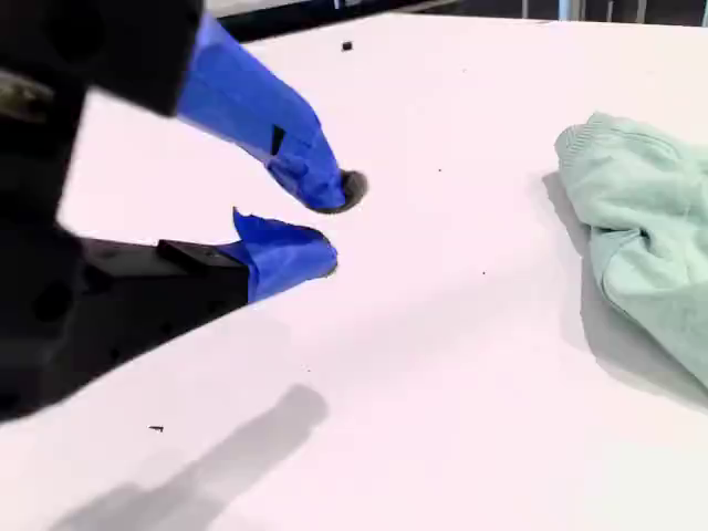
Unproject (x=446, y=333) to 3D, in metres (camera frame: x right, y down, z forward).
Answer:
(0.023, 0.030, 0.164)

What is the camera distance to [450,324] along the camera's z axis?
168 millimetres

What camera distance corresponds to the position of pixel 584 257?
19.5 cm

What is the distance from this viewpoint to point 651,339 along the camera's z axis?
0.501 ft

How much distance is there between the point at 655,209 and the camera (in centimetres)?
18.6

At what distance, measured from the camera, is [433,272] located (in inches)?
7.80

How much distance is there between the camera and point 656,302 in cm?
14.4

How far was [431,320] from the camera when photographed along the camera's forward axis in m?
0.171

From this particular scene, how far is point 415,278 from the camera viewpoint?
197 millimetres

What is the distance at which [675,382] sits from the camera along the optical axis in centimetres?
13.8
